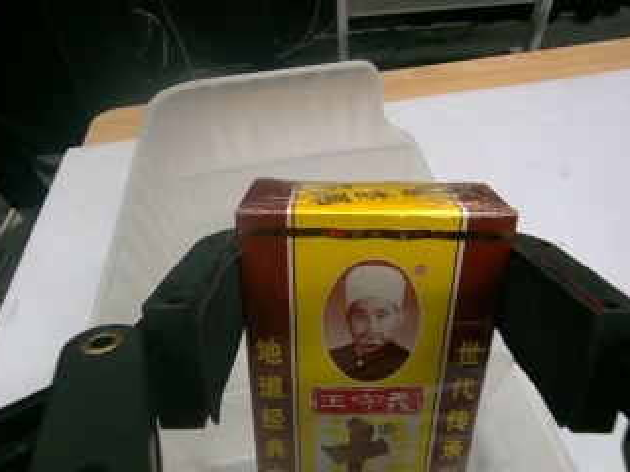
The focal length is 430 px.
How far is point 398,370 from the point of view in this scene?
0.307 feet

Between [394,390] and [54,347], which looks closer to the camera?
[394,390]

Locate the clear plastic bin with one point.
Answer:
[207, 138]

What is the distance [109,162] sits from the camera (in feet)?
1.143

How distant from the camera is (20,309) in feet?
0.845

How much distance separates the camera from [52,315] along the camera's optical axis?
9.95 inches

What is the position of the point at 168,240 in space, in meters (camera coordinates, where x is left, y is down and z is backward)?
(0.069, 0.002, -0.205)

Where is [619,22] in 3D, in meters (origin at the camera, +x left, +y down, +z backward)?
(-1.382, -0.971, -1.879)

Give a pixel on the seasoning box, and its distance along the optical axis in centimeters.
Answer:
(375,333), 9.0 centimeters

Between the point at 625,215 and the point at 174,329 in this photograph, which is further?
the point at 625,215

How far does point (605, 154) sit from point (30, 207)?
1439mm

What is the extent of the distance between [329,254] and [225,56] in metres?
1.658

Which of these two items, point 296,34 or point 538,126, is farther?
point 296,34

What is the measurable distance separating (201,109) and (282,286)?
0.598 feet

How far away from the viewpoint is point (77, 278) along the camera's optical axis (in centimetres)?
27.0

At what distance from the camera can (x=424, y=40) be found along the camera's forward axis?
1.829 metres

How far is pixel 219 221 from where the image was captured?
24.9cm

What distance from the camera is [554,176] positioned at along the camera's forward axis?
296 mm

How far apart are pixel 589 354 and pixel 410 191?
0.153 ft
